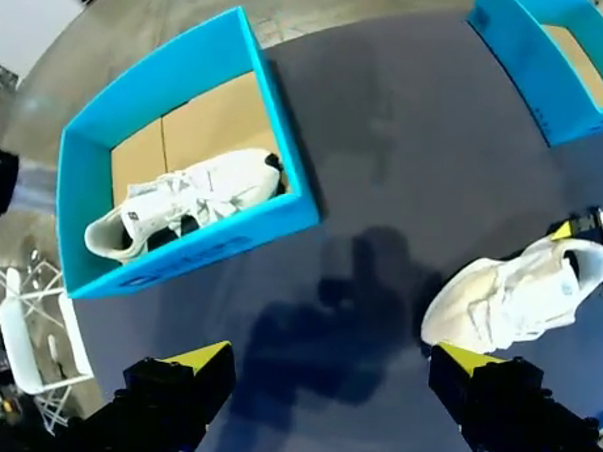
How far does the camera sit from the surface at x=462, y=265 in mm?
324 mm
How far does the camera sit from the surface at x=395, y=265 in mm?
342 mm
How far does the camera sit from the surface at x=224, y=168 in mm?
318 mm
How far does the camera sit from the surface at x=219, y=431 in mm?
358 mm
